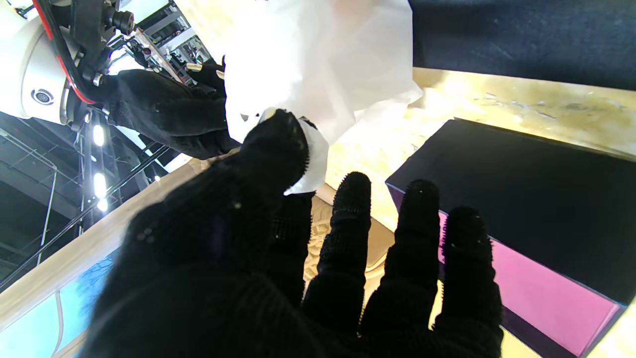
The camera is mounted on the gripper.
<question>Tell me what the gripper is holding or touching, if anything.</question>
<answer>It appears to be pinching a thin, crumpled white sheet between its thumb and a finger.</answer>
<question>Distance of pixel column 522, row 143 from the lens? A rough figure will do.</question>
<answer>17 cm</answer>
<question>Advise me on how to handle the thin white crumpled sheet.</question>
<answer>Pinch it gently and move it slowly so that it doesn't tear.</answer>
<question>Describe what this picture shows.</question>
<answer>A black-covered robotic hand reaches over a light-coloured tabletop with a crumpled white sheet and a black and pink box-like object, while another black hand and part of a robot arm appear at the upper left.</answer>
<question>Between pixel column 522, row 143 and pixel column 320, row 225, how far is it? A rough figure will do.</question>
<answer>48 cm</answer>
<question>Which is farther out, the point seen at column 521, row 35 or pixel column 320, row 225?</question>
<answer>pixel column 320, row 225</answer>
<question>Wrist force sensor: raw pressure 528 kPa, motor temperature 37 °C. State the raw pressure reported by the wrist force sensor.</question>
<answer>528 kPa</answer>
